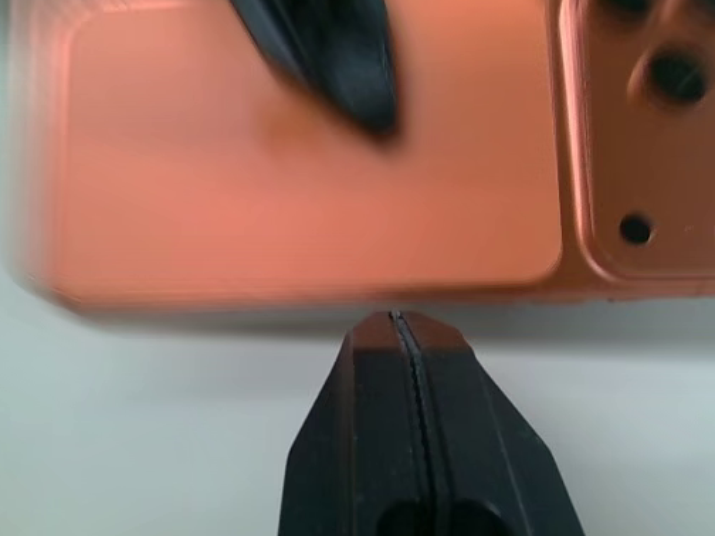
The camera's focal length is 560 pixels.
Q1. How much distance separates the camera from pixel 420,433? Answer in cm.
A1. 6.3

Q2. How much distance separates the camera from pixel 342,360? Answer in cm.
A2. 7.7

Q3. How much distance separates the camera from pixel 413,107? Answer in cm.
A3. 12.5

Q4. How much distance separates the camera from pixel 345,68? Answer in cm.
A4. 12.1

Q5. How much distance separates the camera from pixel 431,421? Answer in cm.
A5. 6.5

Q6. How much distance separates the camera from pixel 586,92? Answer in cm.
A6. 12.6

